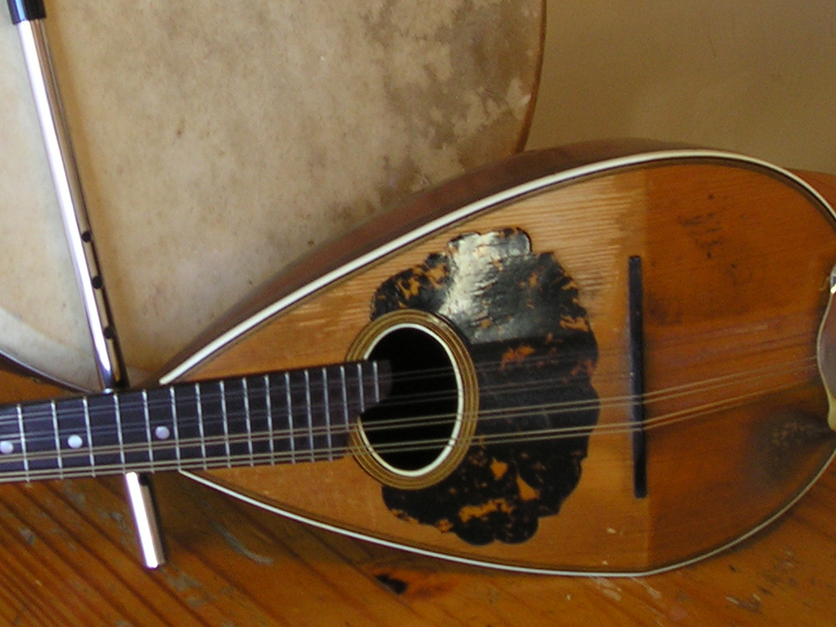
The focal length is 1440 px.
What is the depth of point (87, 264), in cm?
60.4
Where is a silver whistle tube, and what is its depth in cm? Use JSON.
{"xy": [67, 185], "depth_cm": 60.3}
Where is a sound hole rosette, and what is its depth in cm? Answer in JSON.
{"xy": [413, 399], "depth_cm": 63.4}
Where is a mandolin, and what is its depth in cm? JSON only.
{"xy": [394, 382], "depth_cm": 64.1}
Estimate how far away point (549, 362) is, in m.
0.62
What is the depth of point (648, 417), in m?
0.63
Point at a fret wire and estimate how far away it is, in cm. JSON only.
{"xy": [269, 418], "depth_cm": 60.6}
